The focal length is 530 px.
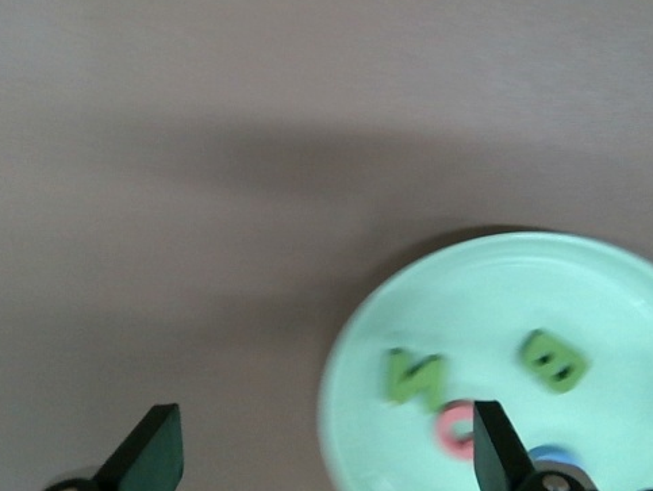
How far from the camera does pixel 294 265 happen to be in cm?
28.4

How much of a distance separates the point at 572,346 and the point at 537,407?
0.04 meters

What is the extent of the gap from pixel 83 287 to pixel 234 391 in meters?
0.11

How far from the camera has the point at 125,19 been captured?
0.881 feet

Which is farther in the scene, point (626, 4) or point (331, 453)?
point (331, 453)

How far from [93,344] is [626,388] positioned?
29.7 centimetres

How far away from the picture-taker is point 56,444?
0.34 meters

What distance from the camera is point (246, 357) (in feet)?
0.99

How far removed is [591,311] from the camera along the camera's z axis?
254 mm

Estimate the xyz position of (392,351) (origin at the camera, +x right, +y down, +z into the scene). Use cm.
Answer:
(3.5, 5.6, 27.9)

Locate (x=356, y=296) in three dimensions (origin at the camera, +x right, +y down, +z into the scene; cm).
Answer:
(1.6, 2.7, 28.1)

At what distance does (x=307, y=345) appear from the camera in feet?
0.96

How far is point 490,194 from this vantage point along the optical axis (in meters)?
0.25

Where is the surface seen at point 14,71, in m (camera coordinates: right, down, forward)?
(-0.168, -0.094, 0.288)

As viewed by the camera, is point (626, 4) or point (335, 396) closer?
point (626, 4)

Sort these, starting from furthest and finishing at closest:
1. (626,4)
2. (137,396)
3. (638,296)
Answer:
(137,396)
(638,296)
(626,4)

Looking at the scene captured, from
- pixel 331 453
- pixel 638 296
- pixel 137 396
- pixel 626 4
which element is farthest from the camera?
pixel 137 396

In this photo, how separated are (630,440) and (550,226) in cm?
12.1

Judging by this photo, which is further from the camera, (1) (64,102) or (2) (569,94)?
(1) (64,102)

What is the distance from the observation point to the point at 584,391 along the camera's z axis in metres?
0.27

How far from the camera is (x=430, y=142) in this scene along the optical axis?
254mm

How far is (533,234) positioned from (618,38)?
9.8 centimetres
